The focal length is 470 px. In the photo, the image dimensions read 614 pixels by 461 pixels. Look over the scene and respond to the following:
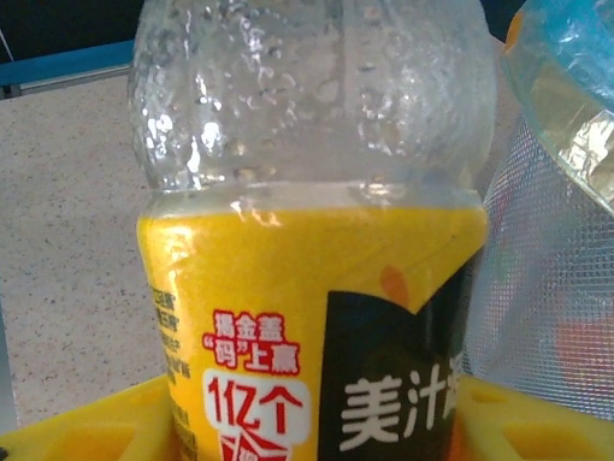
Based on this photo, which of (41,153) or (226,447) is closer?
(226,447)

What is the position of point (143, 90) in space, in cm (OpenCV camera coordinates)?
(-2.4, -2.1, 6.9)

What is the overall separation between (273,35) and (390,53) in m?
0.02

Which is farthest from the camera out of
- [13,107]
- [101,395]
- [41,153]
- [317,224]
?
[13,107]

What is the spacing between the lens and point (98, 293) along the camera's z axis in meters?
0.38

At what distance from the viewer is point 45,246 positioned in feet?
1.33

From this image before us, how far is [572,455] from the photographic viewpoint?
0.223 feet

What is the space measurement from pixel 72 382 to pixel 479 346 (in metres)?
0.28

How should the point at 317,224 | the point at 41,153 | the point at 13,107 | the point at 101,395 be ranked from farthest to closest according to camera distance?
the point at 13,107, the point at 41,153, the point at 101,395, the point at 317,224

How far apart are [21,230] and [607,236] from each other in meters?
0.44

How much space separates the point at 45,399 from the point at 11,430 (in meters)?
0.03

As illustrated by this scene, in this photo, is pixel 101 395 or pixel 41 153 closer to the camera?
pixel 101 395

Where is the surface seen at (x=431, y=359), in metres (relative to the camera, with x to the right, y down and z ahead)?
(0.016, 0.016, 0.060)

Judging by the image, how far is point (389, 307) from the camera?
56 millimetres

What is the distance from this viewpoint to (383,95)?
6.3 cm

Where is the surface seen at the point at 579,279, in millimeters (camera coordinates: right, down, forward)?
(120, 22, 206)

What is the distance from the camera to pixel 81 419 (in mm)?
72

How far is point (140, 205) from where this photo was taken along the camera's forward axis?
0.44 meters

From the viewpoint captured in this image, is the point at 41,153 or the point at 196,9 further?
the point at 41,153

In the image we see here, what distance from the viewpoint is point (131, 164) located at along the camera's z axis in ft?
1.57

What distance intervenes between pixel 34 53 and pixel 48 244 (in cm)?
34.7

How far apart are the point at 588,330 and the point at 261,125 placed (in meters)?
0.21

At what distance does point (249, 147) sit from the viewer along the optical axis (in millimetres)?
61
